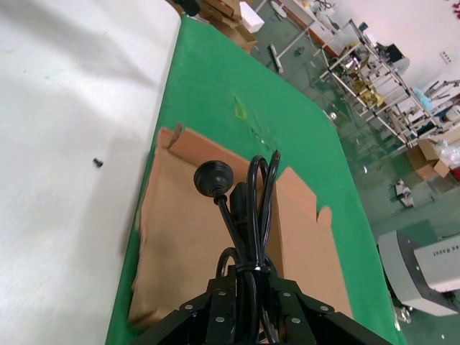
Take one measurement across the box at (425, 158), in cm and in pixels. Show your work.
True size ≈ 58.4 cm
Edges: (417, 146), (436, 175)
Apparent size = sqrt((436 - 417)^2 + (175 - 146)^2) = 35 px
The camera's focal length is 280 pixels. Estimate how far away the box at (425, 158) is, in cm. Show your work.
Depth = focal length * true size / apparent size = 280 * 58.4 / 35 = 467.2 cm
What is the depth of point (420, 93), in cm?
455.5
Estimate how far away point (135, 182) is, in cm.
36.9
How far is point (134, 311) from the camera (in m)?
0.253
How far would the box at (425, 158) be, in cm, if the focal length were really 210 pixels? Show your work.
Depth = focal length * true size / apparent size = 210 * 58.4 / 35 = 350.4 cm
